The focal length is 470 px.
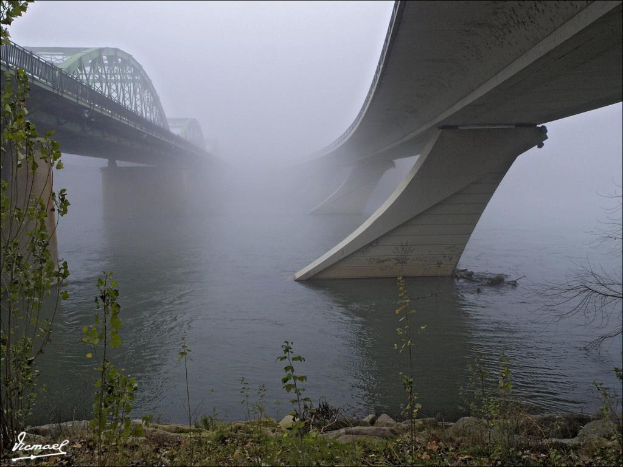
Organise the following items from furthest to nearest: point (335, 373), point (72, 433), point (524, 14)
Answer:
point (335, 373)
point (524, 14)
point (72, 433)

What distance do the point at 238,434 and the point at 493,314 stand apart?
1044 centimetres

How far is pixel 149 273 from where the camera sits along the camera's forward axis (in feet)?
63.4

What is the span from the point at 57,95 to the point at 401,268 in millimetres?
16423

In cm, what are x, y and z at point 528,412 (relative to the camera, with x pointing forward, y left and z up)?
(742, -341, -282)

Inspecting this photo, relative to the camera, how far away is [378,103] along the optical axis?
17.2 meters

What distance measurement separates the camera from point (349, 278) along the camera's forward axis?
17750 millimetres

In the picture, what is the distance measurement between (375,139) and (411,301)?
15733 millimetres

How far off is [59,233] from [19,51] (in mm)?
18504

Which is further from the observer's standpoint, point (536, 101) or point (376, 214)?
point (376, 214)

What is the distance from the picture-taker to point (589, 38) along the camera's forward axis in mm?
7293

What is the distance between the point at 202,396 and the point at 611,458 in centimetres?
626

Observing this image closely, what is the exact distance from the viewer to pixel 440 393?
8.53 m

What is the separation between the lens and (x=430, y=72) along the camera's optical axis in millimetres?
12234

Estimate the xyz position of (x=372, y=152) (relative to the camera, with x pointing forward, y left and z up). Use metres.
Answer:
(33.66, -4.31, 5.79)

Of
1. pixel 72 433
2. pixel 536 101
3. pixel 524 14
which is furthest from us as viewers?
pixel 536 101

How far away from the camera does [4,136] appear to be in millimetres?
3482

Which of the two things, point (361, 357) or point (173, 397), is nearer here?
point (173, 397)

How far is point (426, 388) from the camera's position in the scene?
8.71m

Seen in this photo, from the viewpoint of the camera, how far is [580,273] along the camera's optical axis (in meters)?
17.7

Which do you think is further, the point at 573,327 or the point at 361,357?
the point at 573,327

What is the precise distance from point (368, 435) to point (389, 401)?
303 cm

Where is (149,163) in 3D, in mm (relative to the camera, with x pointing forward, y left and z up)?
(53625, 18337, 7977)
